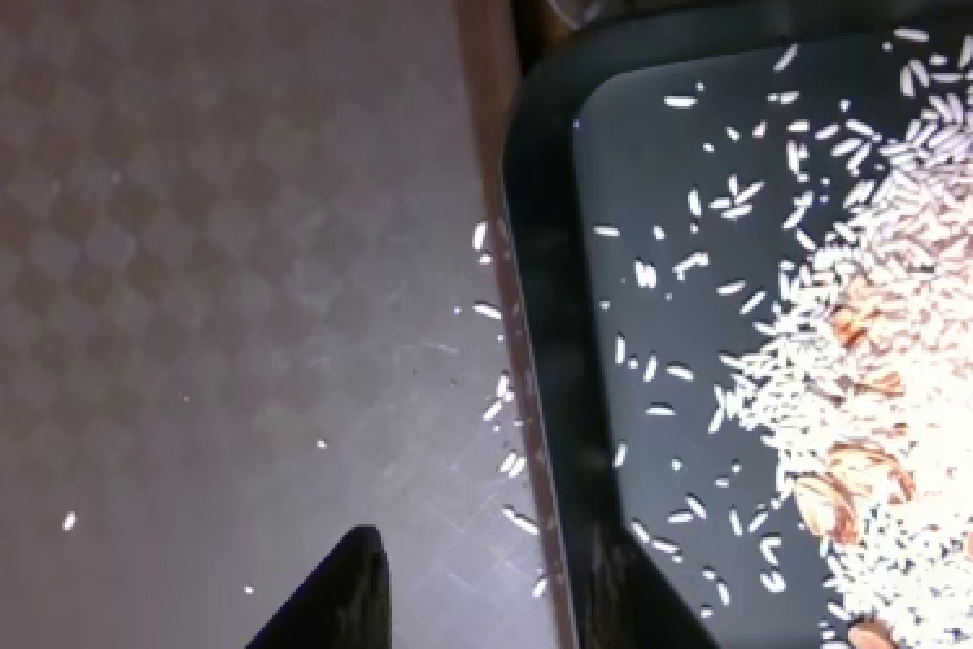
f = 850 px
> How far should you strafe to line up with the black tray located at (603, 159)? I need it in millimeters. Answer in JSON. Use signs: + is right.
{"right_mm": 27}
> How far ahead of the fingertips, along the approach axis, is the black tray? I need it in millimeters. Answer in JSON.
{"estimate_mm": 112}
